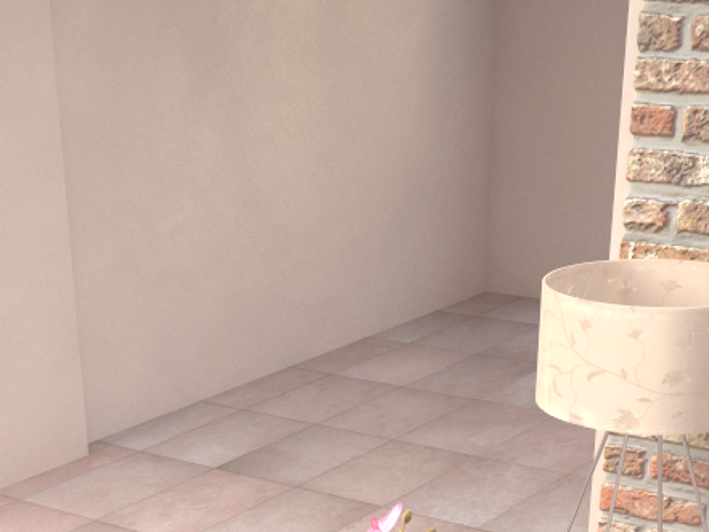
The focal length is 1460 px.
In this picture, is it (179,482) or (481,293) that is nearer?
(179,482)

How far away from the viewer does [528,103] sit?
6.20 metres

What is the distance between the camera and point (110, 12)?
173 inches

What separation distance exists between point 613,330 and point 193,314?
8.44 ft

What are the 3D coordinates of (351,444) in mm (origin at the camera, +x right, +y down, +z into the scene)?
(-7, 523, 4418)

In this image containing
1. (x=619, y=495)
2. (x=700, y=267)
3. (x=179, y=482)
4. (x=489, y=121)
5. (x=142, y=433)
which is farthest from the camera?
(x=489, y=121)

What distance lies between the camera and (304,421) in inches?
183

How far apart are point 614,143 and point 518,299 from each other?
713 millimetres

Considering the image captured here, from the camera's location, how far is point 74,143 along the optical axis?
14.2ft

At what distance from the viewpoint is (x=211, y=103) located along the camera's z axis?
481cm

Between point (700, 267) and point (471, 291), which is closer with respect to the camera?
point (700, 267)

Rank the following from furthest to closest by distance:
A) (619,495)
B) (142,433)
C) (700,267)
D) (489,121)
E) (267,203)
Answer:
(489,121), (267,203), (142,433), (619,495), (700,267)

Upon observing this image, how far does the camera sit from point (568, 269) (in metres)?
2.71

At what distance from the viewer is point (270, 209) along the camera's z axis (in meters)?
5.11

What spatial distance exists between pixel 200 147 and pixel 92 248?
21.9 inches

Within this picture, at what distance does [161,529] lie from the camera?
3.74 meters

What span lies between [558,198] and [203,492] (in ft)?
8.64

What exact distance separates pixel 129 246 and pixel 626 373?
2.41 m

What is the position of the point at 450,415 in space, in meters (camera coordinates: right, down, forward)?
(0.31, 0.47, 4.70)

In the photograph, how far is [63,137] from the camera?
4281mm

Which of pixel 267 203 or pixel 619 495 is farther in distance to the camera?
pixel 267 203

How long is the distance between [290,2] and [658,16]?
8.18 feet

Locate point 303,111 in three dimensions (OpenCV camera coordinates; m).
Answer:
(-0.18, -0.49, 5.21)
